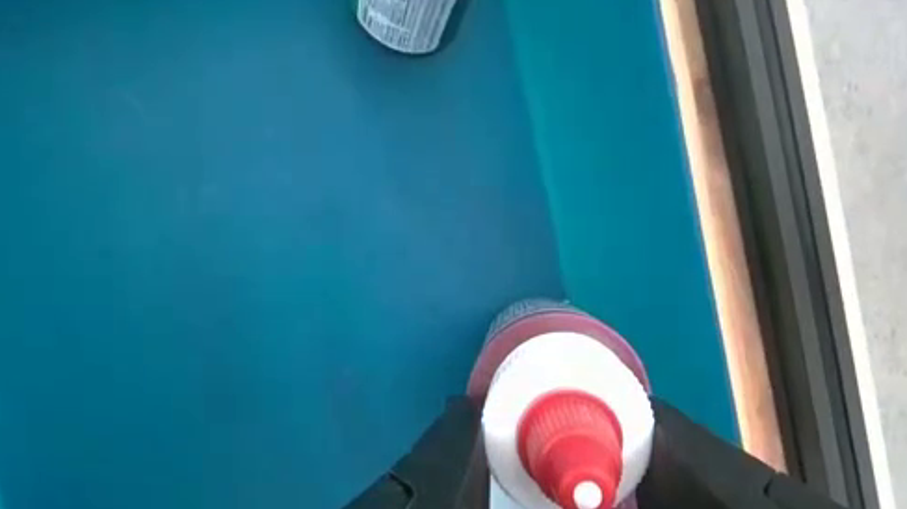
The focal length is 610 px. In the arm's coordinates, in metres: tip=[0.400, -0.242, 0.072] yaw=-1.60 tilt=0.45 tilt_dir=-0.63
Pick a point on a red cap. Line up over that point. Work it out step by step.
Red cap: at (567, 433)
Spot straight below the gripper: (463, 374)
Error right in the picture ≈ -0.008 m (measured parallel to the ground, though from here the point appears right of the landing spot)
Error up in the picture ≈ 0.003 m
Picture right, in the arm's axes = (cos(yaw), sin(yaw)) = (cos(-1.60), sin(-1.60)) = (-0.029, -1.000)
Picture up, in the arm's axes = (-sin(yaw), cos(yaw)) = (1.000, -0.029)
Move = error right · picture right + error up · picture up = -0.008 · (-0.029, -1.000) + 0.003 · (1.000, -0.029) = (0.003, 0.008) m
Goal = tip + move = (0.400, -0.242) + (0.003, 0.008) = (0.403, -0.234) m
Distance to move = √(0.003² + 0.008²) = 0.009 m
Lined up already (within 0.02 m)? 0.009 < 0.02, so yes
